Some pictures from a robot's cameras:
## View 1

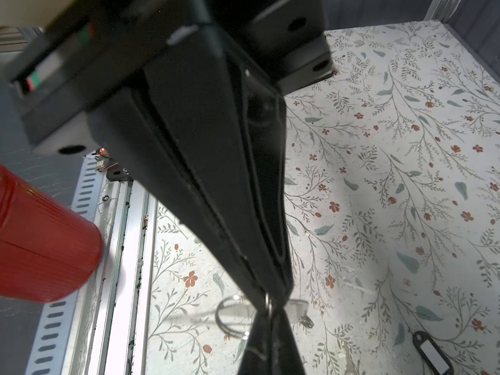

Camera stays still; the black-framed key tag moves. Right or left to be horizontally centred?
left
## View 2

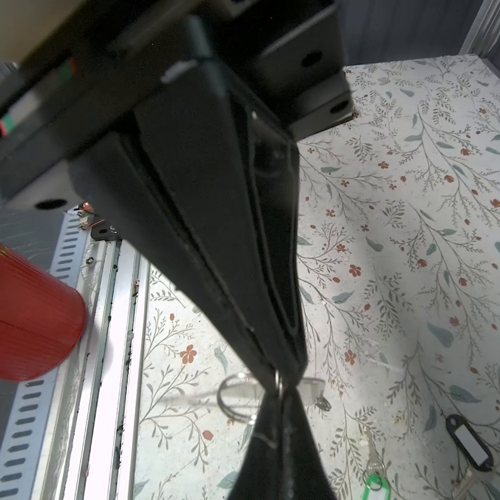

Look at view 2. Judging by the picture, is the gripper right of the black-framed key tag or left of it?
left
